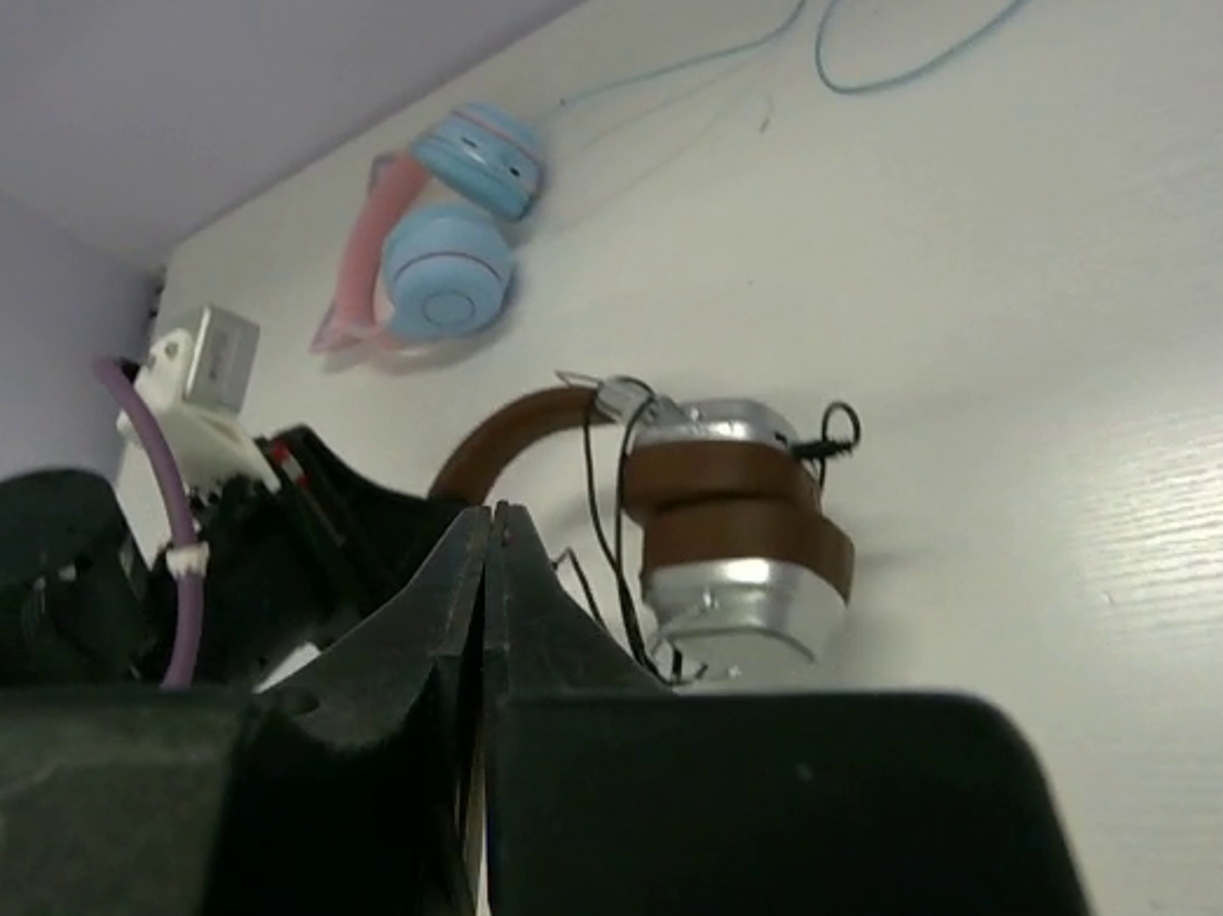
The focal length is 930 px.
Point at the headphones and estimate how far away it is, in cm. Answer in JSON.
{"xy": [425, 268], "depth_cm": 55.5}
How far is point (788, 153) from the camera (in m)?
0.507
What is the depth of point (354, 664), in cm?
8.5
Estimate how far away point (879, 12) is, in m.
0.505
